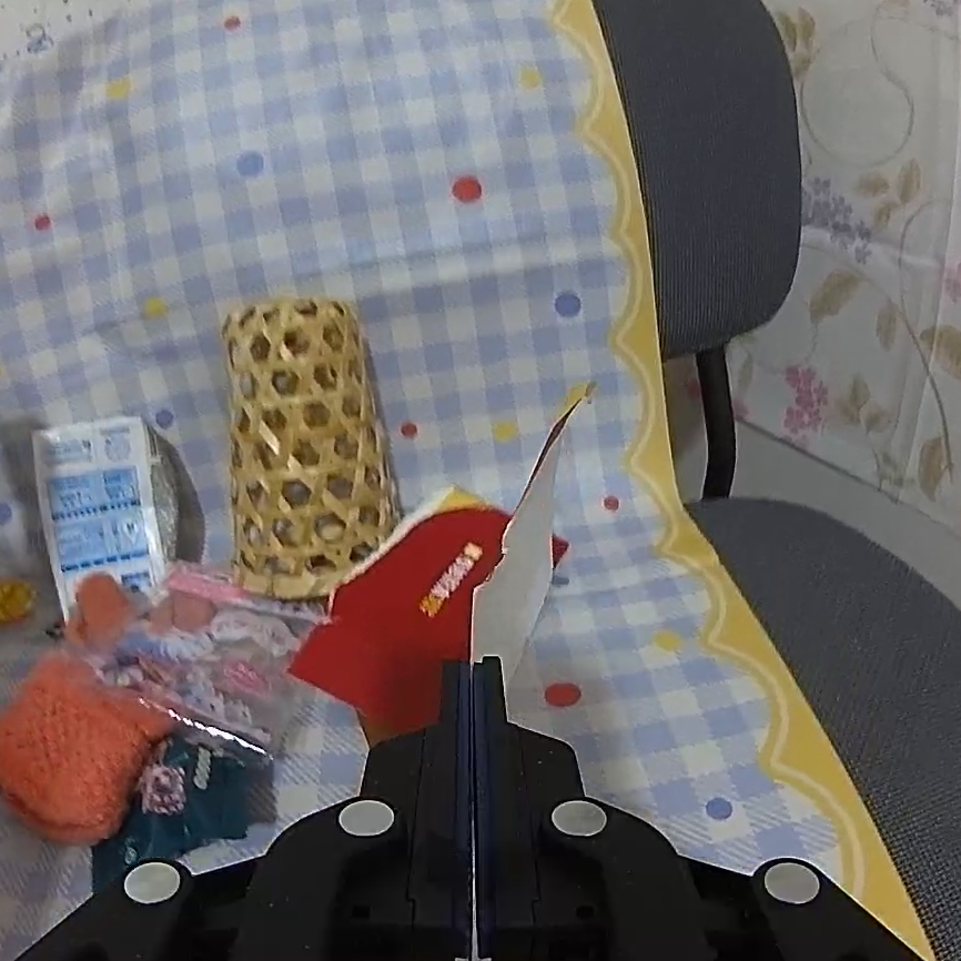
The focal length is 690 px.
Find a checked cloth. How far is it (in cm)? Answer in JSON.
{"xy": [190, 178], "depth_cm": 32.2}
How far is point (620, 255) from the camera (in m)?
0.361
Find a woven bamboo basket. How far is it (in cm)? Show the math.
Pixel: (303, 434)
Edges: (306, 299), (319, 602)
Size in the image = √((319 - 306)² + (602 - 299)²) = 303 px
Actual size ≈ 14.1 cm
Distance from the camera = focal length × actual size / size in the image = 690 × 14.1 / 303 = 32.1 cm
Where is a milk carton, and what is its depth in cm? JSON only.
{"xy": [95, 509], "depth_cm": 33.7}
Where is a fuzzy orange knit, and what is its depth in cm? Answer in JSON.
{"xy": [58, 755], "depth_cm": 20.3}
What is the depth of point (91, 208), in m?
0.319
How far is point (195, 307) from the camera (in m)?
0.348
